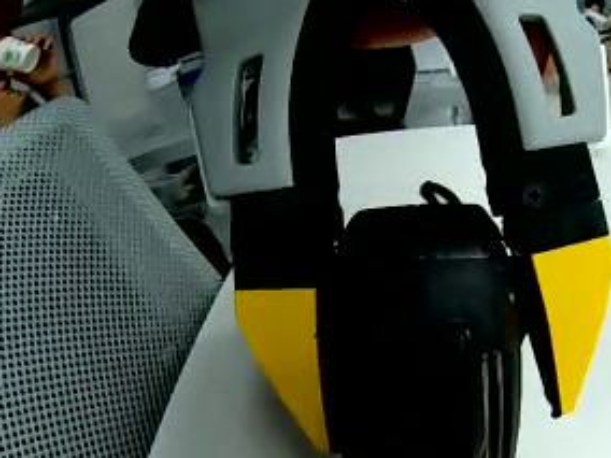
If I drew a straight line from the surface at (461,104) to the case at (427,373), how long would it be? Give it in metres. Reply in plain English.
0.937 m or so.
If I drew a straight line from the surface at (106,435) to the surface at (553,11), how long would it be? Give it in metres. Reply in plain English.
0.227 m or so.
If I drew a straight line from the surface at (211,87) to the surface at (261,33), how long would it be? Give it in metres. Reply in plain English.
0.018 m or so.
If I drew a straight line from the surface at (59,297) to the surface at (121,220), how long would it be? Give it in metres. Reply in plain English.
0.064 m or so.
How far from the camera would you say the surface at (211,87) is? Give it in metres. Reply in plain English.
Looks like 0.111 m.
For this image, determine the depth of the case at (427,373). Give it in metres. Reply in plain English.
0.089 m or so.
